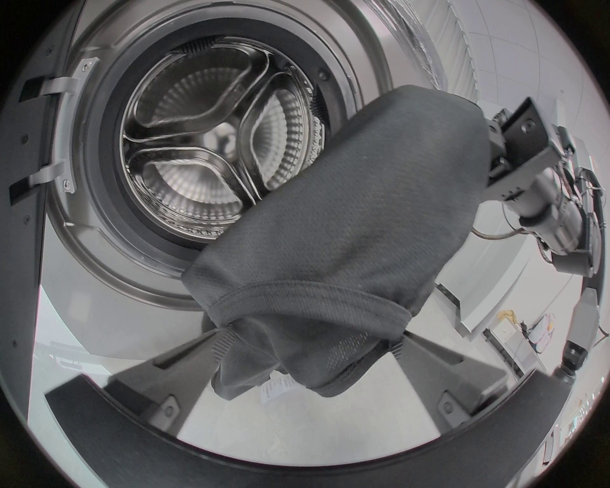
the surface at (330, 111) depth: 7.4 in
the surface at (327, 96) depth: 6.6 in
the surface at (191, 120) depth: 10.7 in
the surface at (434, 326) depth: 39.8 in
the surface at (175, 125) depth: 10.3 in
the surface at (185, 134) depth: 11.2 in
